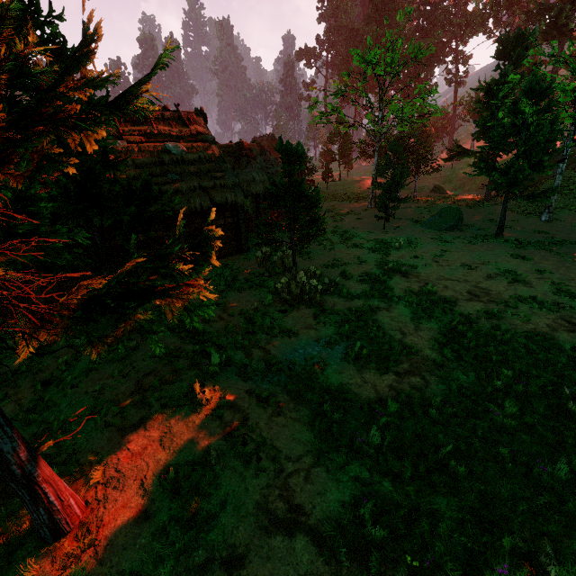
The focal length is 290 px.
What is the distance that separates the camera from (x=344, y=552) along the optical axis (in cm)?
381

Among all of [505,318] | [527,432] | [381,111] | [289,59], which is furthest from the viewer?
[289,59]

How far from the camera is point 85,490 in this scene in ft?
15.5

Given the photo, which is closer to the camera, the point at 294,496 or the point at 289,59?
the point at 294,496

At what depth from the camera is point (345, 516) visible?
409 centimetres

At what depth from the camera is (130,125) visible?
14.9 metres

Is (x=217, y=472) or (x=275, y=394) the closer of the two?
(x=217, y=472)

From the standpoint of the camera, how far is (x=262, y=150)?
23406 millimetres

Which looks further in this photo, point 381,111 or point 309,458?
point 381,111

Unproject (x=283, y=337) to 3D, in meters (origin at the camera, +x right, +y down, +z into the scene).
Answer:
(-0.17, 1.67, 9.66)

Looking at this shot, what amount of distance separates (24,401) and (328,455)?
24.9ft

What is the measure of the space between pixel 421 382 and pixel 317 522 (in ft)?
15.2

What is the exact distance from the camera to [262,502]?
439 cm

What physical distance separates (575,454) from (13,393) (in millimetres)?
12842

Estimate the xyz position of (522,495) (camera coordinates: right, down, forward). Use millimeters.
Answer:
(3819, 3379, 4691)

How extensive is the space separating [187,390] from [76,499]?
7.79 feet

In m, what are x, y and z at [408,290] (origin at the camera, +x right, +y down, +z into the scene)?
(5.15, 0.10, 12.34)

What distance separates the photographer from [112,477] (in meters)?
4.89

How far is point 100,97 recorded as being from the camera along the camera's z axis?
9.80 feet

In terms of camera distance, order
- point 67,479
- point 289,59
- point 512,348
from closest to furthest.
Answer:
point 67,479, point 512,348, point 289,59

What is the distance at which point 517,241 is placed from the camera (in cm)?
1766

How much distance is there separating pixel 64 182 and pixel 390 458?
28.4 ft

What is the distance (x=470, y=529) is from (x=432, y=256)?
1462cm
